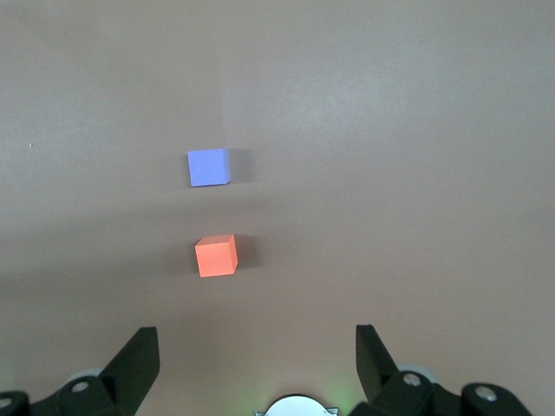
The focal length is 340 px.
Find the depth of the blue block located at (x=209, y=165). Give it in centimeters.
Maybe 57.3 centimeters.
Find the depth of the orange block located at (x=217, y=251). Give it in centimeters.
Maybe 60.5 centimeters.
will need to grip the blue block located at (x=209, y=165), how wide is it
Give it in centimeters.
I'd say 6.8 centimeters.
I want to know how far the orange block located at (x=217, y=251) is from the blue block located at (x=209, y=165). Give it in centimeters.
Roughly 15.5 centimeters.
